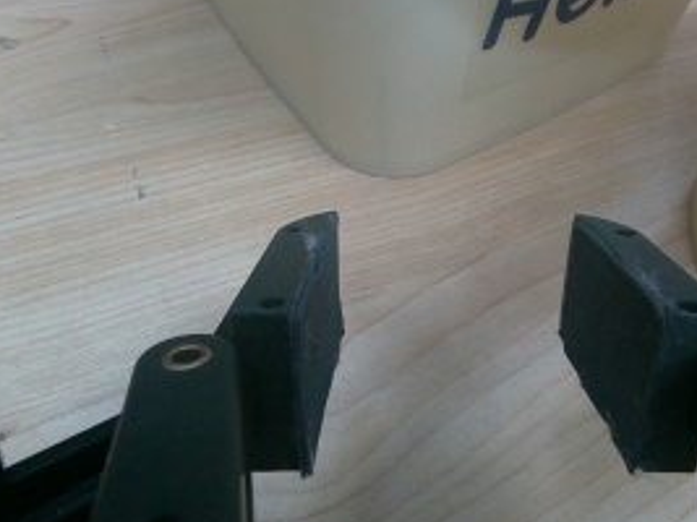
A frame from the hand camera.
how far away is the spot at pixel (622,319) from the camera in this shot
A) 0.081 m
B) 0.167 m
A
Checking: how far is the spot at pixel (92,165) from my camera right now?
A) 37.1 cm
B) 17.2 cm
B
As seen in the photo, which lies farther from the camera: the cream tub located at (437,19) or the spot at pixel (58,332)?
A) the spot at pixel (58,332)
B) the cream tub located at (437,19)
A
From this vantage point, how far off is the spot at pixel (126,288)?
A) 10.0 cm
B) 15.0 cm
B
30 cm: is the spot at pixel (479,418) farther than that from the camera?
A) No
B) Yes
A
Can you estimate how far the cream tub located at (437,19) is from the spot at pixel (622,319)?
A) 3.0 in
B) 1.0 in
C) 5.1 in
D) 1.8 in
A
